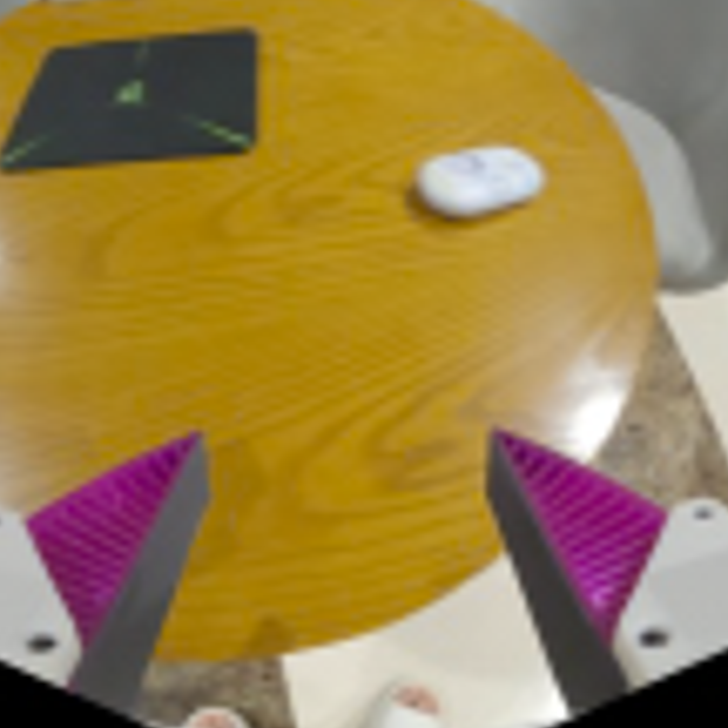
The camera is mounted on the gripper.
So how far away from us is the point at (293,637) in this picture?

11.5 in

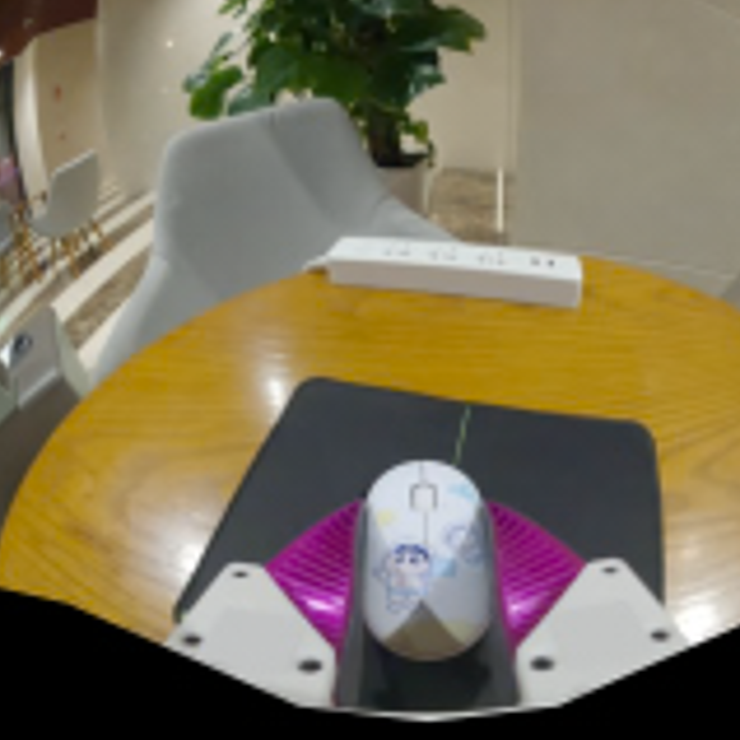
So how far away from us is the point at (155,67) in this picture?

116.3 in

